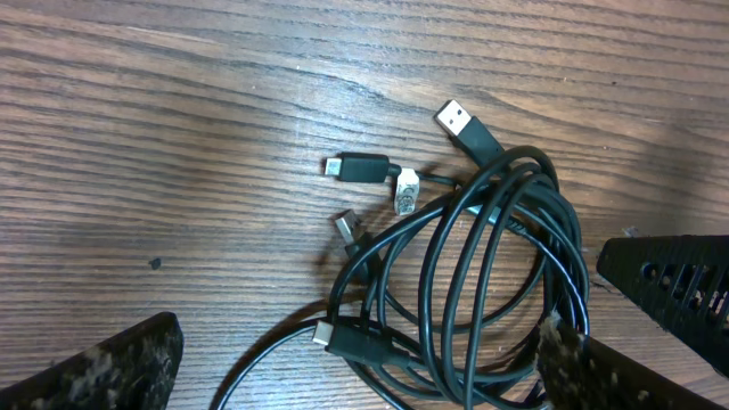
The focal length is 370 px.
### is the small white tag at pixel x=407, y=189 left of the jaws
no

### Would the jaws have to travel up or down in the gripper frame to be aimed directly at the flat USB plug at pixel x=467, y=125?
up

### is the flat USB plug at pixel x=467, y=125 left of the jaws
no

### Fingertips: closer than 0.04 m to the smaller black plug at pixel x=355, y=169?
no

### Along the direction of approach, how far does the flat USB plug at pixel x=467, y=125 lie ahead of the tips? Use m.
about 0.097 m

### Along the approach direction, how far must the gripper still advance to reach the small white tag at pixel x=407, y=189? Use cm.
about 8.2 cm

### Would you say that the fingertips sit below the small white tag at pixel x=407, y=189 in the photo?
yes

